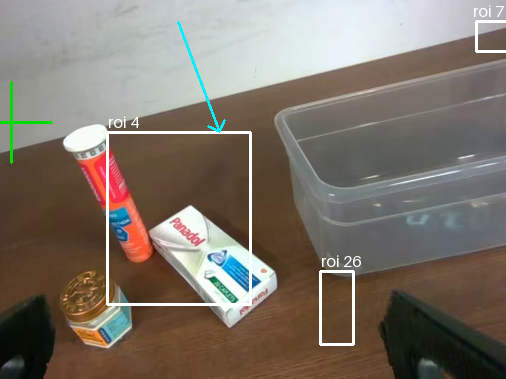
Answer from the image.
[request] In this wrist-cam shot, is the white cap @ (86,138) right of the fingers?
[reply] no
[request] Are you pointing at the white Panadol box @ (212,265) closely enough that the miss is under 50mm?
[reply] no
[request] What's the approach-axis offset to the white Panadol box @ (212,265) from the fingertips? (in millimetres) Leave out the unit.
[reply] 154
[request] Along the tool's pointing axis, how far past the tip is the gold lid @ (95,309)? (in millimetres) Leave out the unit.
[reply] 109
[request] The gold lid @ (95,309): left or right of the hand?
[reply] left
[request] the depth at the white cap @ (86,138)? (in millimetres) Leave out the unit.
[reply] 258
